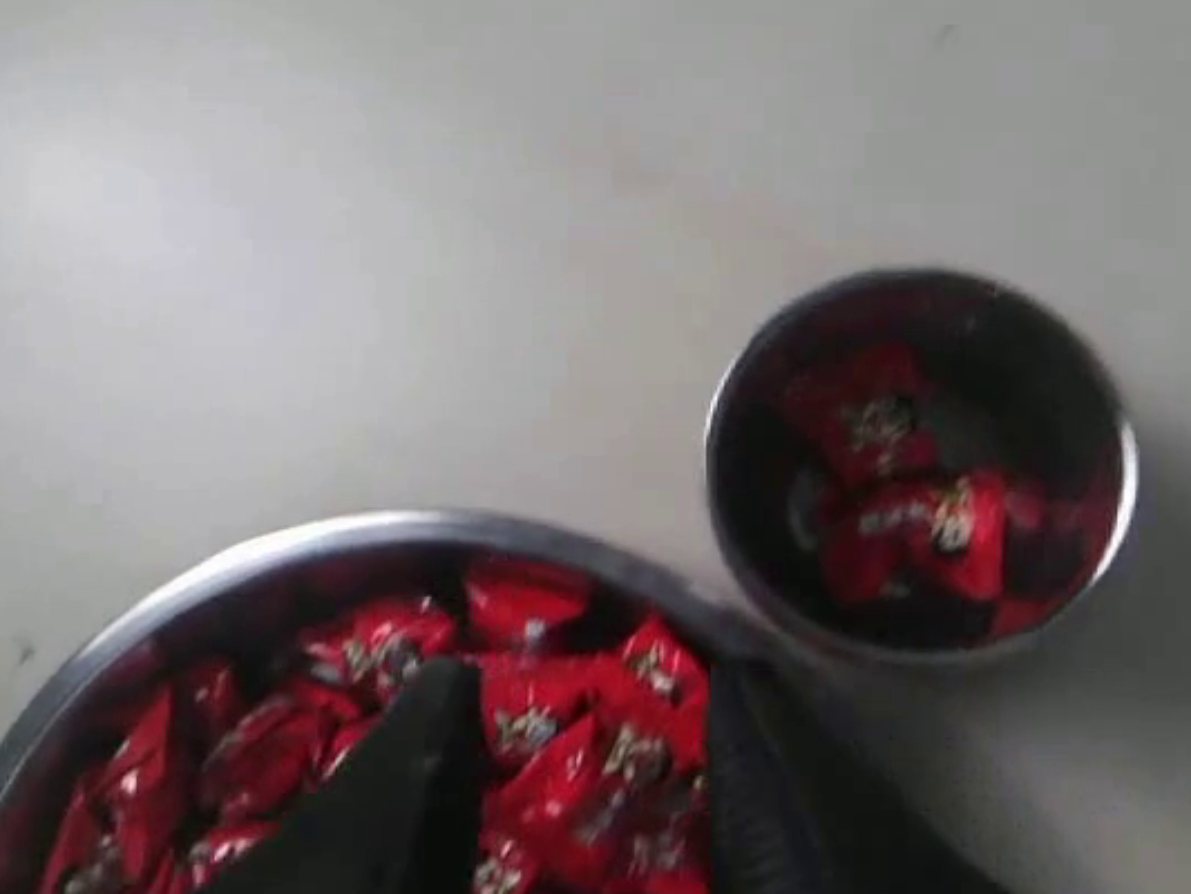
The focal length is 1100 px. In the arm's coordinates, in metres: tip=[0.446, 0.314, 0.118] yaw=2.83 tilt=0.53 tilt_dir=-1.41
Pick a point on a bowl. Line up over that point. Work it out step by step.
Bowl: pixel (1013, 405)
Spot straight below the gripper: (740, 645)
Error right in the image ≈ 0.055 m
Error up in the image ≈ 0.048 m
Image right, in the arm's axes = (cos(yaw), sin(yaw)) = (cos(2.83), sin(2.83)) = (-0.952, 0.307)
Image up, in the arm's axes = (-sin(yaw), cos(yaw)) = (-0.307, -0.952)
Move = error right × image right + error up × image up = 0.055 × (-0.952, 0.307) + 0.048 × (-0.307, -0.952) = (-0.067, -0.029) m
Goal = tip + move = (0.446, 0.314) + (-0.067, -0.029) = (0.379, 0.285) m
Length of the move = √((-0.067)² + (-0.029)²) = 0.073 m
Already lined up (within 0.02 m)? 0.073 ≥ 0.02, so no
